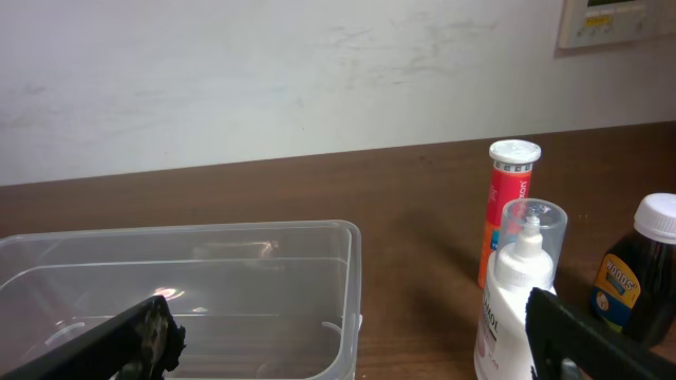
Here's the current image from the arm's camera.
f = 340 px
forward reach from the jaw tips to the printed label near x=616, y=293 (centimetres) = 12.2
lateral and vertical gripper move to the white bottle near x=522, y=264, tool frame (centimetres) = 10.1 to the right, 4.2 down
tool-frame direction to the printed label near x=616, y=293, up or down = down
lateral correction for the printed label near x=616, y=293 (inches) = 8.0 to the right
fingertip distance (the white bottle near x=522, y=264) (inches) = 5.3
